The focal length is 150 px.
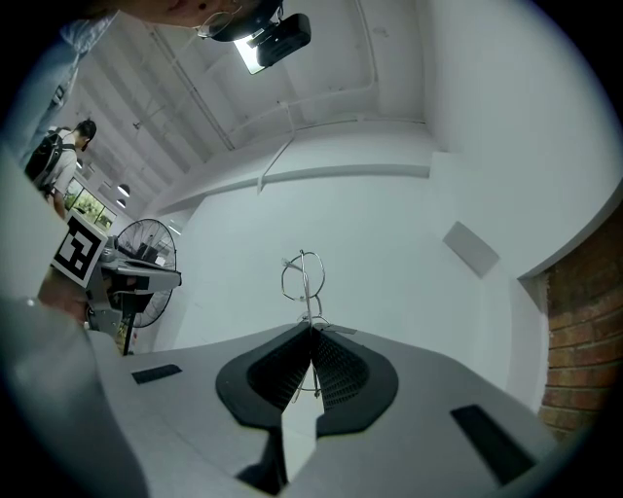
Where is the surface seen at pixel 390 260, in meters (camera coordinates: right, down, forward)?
(0.314, 0.039, 0.552)

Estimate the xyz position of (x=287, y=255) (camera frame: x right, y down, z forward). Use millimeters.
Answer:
(-123, 24, 711)

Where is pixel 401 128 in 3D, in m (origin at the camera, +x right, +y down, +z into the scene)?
(0.781, -1.074, 0.961)

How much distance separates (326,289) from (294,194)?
2.222 ft

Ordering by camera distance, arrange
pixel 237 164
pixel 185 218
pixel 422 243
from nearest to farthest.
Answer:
pixel 422 243 → pixel 237 164 → pixel 185 218

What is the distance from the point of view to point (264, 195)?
1.063 metres

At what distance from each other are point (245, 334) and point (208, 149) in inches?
147.37

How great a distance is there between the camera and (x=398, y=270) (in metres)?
0.522

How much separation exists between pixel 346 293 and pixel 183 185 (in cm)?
371.0

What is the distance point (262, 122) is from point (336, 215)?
2.073 m

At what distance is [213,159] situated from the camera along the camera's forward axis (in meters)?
2.422

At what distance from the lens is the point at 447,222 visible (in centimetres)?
54.6

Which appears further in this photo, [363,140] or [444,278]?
[363,140]

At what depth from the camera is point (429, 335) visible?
37.7 cm

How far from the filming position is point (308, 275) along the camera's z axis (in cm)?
62.5

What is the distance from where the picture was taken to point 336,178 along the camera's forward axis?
35.88 inches

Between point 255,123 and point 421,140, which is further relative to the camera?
point 255,123

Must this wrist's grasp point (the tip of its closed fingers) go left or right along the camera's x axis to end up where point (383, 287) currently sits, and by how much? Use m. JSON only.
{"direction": "right", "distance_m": 0.268}

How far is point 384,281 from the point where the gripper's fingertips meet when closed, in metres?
0.501

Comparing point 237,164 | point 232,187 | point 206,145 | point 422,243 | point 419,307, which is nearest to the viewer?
point 419,307

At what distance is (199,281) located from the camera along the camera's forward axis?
819 millimetres

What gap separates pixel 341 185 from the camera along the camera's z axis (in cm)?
86.4

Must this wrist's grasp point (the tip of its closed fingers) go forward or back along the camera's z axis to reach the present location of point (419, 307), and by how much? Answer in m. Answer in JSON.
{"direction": "forward", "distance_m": 0.327}

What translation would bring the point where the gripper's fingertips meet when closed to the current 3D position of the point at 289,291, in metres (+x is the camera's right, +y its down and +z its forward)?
(-0.092, 0.122, 0.505)

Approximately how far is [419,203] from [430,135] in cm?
84.2

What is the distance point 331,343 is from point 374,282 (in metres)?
0.504

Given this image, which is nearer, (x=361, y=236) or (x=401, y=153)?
(x=361, y=236)
